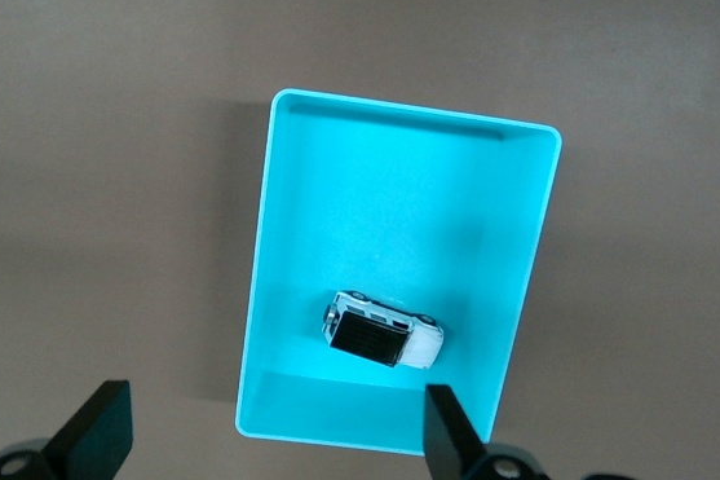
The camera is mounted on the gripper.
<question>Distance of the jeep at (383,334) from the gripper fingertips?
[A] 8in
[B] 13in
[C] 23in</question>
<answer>[B]</answer>
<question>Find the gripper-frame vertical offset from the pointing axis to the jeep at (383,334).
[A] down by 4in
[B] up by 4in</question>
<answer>[A]</answer>
